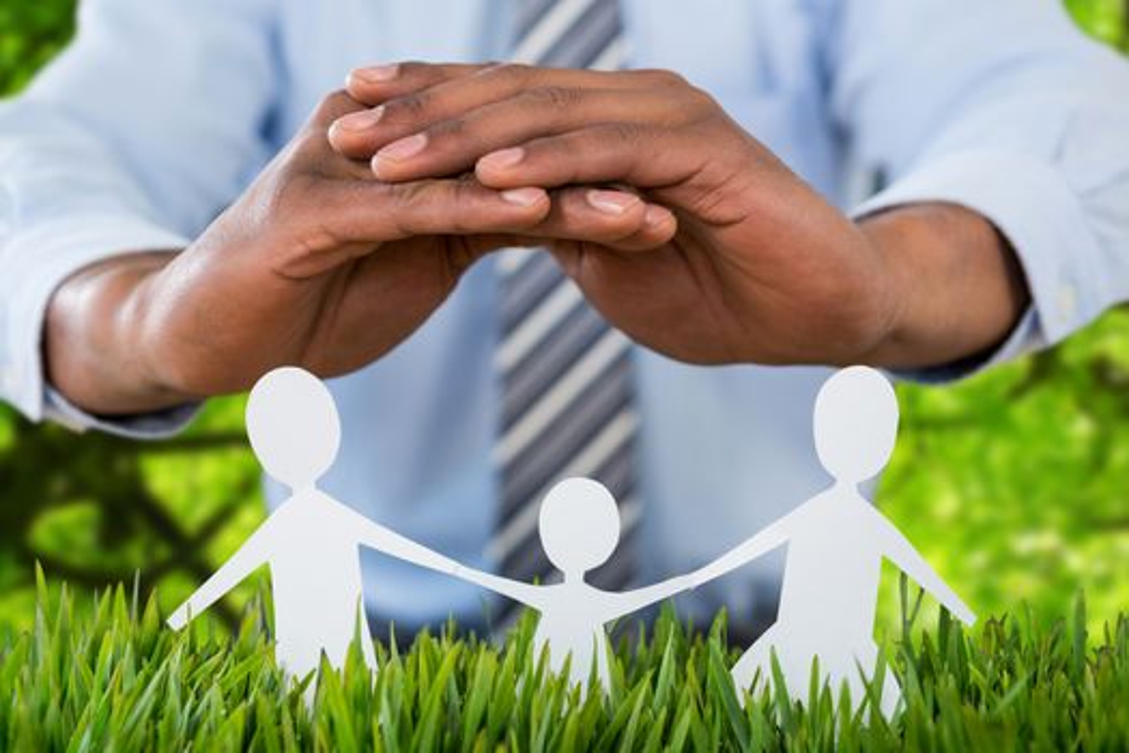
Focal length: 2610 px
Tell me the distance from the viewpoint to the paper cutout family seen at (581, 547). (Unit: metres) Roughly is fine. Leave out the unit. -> 0.73
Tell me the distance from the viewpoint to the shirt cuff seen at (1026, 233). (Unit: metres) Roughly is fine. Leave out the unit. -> 0.94
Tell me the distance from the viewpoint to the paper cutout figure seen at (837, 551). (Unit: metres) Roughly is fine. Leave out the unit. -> 0.73
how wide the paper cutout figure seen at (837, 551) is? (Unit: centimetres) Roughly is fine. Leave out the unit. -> 8
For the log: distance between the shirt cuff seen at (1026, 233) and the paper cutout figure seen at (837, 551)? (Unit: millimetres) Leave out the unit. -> 246
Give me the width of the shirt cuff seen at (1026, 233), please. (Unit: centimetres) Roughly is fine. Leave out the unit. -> 9
